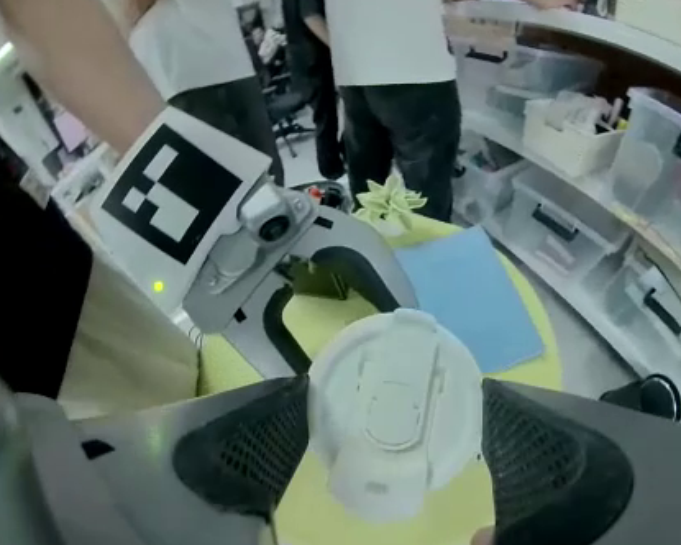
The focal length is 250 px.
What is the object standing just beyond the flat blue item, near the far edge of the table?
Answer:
It is a small plant with pale green leaves.
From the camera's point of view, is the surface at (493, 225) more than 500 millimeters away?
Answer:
Yes.
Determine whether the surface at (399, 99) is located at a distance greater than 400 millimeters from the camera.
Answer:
Yes.
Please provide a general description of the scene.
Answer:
A gripper with dark textured pads holds a white, round-lidded container above a round yellow-green table, with a second gripper bearing a black-and-white square marker to the left. A flat blue item and a small leafy plant are on the table. People in white tops and dark trousers stand in the background, and shelves of storage bins line the right side.
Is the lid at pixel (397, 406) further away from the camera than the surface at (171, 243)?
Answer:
No.
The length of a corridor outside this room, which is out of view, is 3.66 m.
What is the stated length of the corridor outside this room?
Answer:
3.66 m
